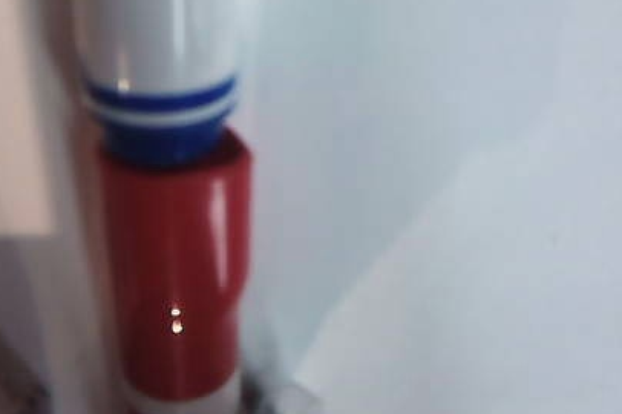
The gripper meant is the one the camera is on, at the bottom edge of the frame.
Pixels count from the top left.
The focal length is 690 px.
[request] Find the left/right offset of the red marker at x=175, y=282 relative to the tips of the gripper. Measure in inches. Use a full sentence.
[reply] Measured left/right from the fingertips, the red marker at x=175, y=282 sits 0.2 inches to the right.
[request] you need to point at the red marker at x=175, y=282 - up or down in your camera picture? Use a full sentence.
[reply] In the camera picture, the vertical way to aim at the red marker at x=175, y=282 is up.
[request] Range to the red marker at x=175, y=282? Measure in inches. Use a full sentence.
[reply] The scene depth at the red marker at x=175, y=282 is 2.9 inches.
